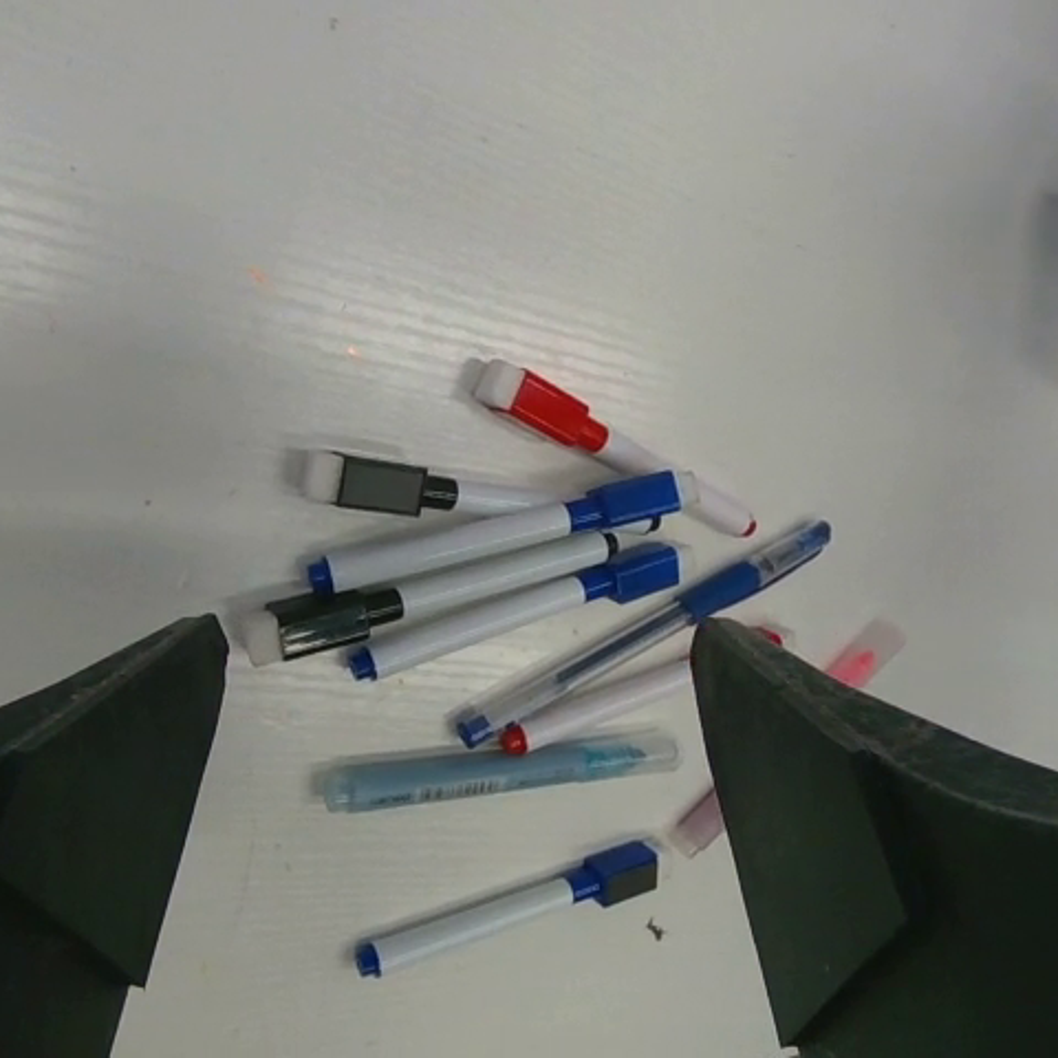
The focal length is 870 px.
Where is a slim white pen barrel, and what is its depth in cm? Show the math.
Location: (408, 946)
Endpoints: (377, 957), (569, 886)
Size in pixels = sqrt((569 - 377)^2 + (957 - 886)^2) = 205 px
True size: about 6.5 cm
Depth = focal length * true size / size in pixels = 870 * 6.5 / 205 = 27.6 cm
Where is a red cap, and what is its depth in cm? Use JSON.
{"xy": [545, 408], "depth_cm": 23.1}
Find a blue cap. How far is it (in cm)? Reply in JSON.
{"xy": [320, 578], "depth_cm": 21.6}
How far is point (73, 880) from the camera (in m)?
0.098
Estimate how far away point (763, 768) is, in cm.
11.6
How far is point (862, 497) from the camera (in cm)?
31.4
